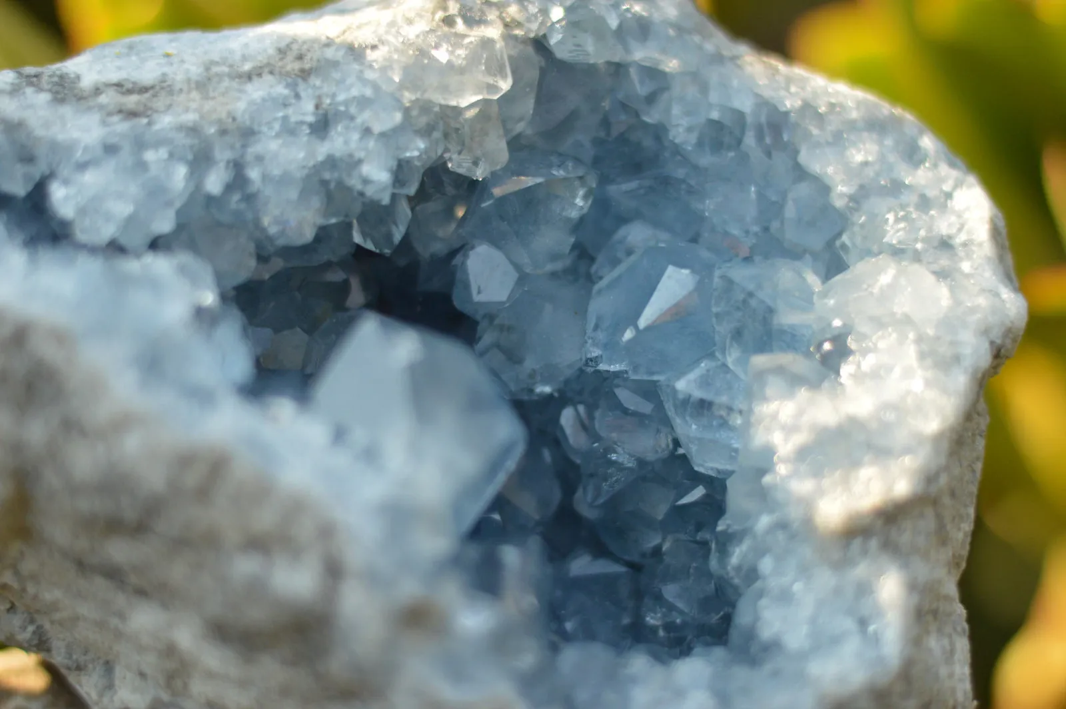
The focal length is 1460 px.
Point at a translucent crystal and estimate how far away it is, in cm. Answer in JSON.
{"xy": [422, 410], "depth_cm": 12.7}
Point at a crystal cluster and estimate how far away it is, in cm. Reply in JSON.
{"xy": [580, 321], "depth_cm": 15.9}
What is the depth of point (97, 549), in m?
0.136
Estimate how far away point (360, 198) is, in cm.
14.7
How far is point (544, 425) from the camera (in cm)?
15.9
